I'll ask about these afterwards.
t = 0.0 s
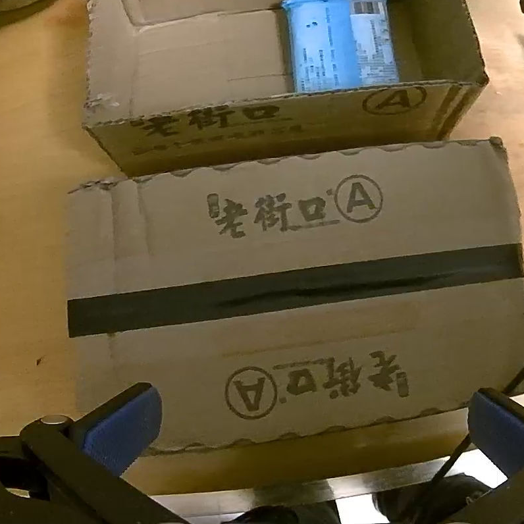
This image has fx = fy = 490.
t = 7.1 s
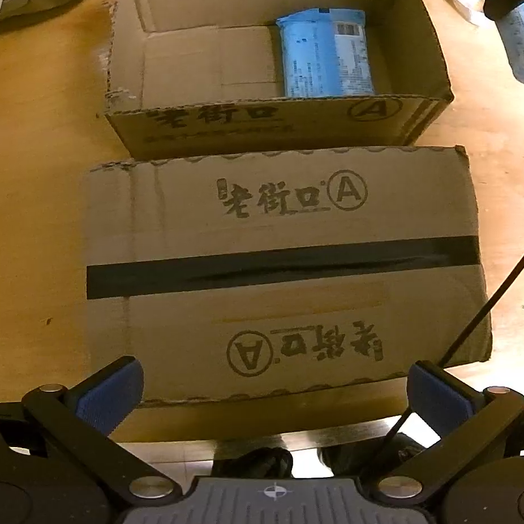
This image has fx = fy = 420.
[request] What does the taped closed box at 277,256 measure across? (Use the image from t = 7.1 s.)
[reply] Roughly 131 mm.
